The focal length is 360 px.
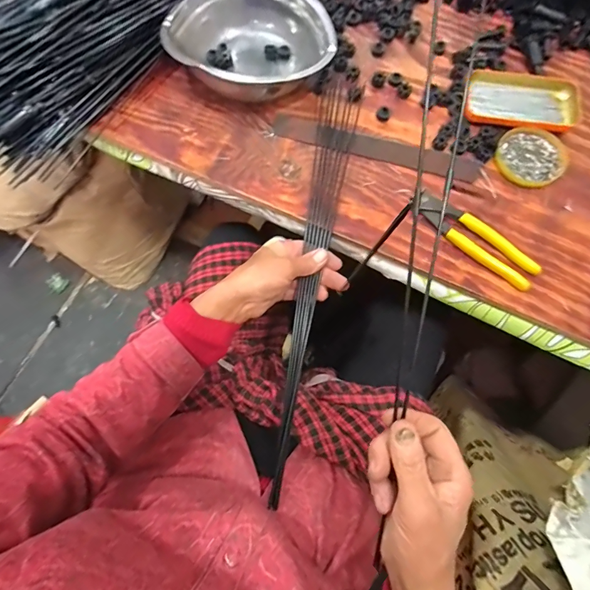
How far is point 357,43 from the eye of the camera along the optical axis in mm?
541

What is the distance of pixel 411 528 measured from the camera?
261mm

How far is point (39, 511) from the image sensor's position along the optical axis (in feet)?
0.87

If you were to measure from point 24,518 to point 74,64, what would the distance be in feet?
1.69

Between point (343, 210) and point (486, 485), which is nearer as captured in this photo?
point (343, 210)

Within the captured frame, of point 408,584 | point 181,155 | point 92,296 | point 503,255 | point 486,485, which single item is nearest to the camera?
point 408,584

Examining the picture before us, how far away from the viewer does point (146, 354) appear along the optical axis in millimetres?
359

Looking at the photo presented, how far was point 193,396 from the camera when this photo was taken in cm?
47.5

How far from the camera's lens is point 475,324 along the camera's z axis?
3.669ft

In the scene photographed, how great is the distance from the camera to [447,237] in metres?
0.43

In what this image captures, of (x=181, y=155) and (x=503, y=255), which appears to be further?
(x=181, y=155)

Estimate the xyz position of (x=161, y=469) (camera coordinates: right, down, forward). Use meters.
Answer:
(-0.158, 0.207, 0.433)

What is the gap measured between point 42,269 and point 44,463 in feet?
4.26

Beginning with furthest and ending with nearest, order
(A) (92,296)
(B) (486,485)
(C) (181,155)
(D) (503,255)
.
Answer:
(A) (92,296) → (B) (486,485) → (C) (181,155) → (D) (503,255)

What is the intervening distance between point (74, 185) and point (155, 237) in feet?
0.98

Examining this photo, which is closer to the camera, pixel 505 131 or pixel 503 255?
pixel 503 255

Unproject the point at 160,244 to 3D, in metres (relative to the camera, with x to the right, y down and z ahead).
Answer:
(-0.440, -0.165, 1.195)

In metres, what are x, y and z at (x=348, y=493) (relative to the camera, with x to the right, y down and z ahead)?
(0.064, 0.236, 0.434)

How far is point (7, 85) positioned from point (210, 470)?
1.727 ft

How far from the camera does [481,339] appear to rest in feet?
3.61

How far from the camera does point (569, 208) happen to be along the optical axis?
1.493 ft

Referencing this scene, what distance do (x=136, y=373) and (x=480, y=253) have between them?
402 millimetres

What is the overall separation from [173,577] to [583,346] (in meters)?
0.47
